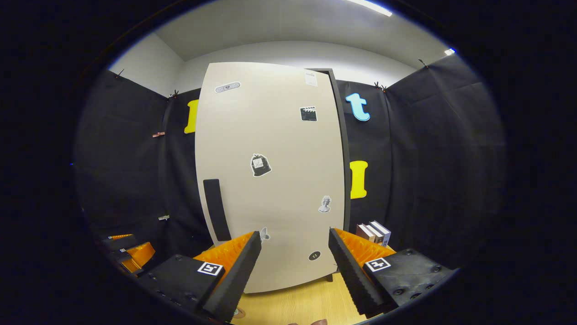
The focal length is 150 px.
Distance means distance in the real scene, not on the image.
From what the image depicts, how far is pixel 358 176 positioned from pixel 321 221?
743mm

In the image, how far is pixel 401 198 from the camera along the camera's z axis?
817 millimetres

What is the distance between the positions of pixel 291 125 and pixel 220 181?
19.7 centimetres

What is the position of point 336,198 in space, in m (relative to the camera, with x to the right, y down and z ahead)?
(0.124, 0.104, 0.353)

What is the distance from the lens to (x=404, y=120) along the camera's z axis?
2.575ft

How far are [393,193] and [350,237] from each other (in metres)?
1.127

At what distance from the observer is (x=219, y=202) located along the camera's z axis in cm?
24.1

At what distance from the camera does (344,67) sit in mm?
1038

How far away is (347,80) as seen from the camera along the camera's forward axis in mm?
1018

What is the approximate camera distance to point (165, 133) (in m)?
0.747

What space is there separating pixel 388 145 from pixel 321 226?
99.8 cm

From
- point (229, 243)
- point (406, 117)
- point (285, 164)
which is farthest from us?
point (406, 117)

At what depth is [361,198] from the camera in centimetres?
95.0

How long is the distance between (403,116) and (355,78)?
0.579 metres

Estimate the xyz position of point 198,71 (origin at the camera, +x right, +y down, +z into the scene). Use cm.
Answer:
(-74.9, -85.9, 81.2)

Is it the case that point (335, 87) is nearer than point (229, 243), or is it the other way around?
point (229, 243)

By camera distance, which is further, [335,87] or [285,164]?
[335,87]

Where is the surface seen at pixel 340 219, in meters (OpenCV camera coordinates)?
(0.143, 0.179, 0.358)

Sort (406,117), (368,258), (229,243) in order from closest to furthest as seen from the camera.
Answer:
(368,258), (229,243), (406,117)

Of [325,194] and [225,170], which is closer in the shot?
[225,170]

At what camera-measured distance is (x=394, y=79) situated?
1038 mm

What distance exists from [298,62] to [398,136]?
112.9 cm

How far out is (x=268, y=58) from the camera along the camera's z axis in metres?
0.996
